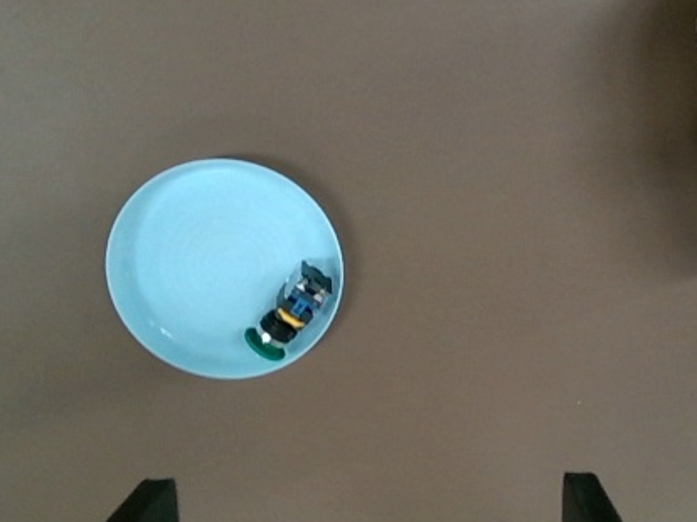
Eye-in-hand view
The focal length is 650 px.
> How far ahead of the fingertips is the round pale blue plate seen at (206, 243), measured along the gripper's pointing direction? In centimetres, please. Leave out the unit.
36.7
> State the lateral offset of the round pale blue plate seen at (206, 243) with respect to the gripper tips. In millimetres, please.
left 160
